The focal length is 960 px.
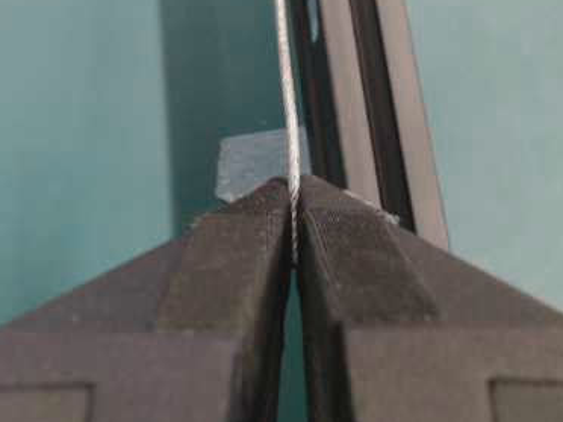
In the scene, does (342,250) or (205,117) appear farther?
(205,117)

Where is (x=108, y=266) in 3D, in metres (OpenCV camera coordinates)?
(-0.037, 0.012, 0.203)

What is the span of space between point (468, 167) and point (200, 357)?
0.526 ft

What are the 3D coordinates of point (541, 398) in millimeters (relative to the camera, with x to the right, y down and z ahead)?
(21, 15, 79)

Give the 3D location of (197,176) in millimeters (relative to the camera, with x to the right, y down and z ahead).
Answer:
(-19, -8, 217)

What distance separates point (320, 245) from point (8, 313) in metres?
0.09

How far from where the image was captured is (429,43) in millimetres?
249

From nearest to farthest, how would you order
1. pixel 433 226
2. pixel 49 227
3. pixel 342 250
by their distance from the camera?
pixel 342 250 → pixel 433 226 → pixel 49 227

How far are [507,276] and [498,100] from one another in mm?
48

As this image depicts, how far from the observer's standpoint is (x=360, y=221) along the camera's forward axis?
13.8cm

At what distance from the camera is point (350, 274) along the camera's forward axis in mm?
114

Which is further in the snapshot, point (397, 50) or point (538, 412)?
point (397, 50)

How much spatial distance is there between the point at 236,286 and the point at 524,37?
0.571 feet

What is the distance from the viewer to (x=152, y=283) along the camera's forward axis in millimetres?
107

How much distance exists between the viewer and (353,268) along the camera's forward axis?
116mm

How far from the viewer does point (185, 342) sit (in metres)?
0.09

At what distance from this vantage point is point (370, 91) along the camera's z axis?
0.649ft

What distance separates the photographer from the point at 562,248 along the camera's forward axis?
0.23 meters

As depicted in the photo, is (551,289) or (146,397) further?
(551,289)

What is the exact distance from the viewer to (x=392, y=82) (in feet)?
0.65

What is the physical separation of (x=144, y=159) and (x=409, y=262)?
11.0 centimetres

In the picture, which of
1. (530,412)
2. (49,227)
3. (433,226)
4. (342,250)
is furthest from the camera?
(49,227)

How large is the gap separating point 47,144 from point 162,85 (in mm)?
31
